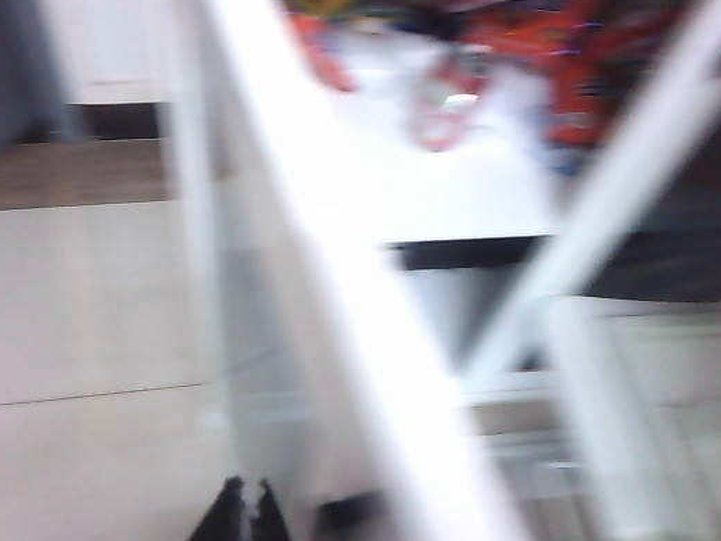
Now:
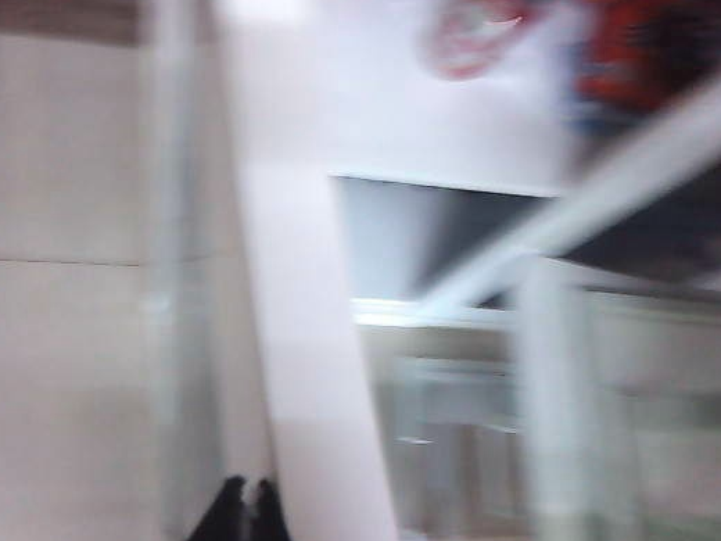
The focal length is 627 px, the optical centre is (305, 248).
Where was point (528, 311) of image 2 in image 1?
[557, 346]
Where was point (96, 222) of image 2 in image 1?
[149, 353]
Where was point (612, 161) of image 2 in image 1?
[585, 185]
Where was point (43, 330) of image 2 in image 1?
[110, 461]
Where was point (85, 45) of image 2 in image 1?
[125, 204]
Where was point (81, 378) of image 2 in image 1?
[149, 502]
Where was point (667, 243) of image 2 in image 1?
[674, 263]
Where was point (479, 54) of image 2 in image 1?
[451, 125]
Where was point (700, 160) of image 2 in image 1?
[661, 167]
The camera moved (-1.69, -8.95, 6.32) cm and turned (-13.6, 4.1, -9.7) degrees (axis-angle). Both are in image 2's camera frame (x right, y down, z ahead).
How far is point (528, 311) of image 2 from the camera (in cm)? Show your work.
Match in image 1: (557, 346)
Lens distortion: small
Without the rotation = (557, 346) rotated by (13.6, -4.1, 9.7) degrees = (496, 232)
Disparity in y = 232 - 311 = -79 px
Pixels from centre = 232 - 248 = -16 px
Depth = (focal length * move down - pixels from centre * move ahead) / disparity = (627 * (-8.95) - (-16) * 6.32) / (-79) = (-5611.65 - (-101.12)) / (-79) = -5510.53 / (-79) = 69.8 cm
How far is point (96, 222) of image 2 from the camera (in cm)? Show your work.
Match in image 1: (149, 353)
Lens distortion: small
Without the rotation = (149, 353) rotated by (13.6, -4.1, 9.7) degrees = (98, 172)
Disparity in y = 172 - 222 = -50 px
Pixels from centre = 172 - 248 = -76 px
Depth = (focal length * move down - pixels from centre * move ahead) / disparity = (627 * (-8.95) - (-76) * 6.32) / (-50) = (-5611.65 - (-480.32)) / (-50) = -5131.33 / (-50) = 102.6 cm
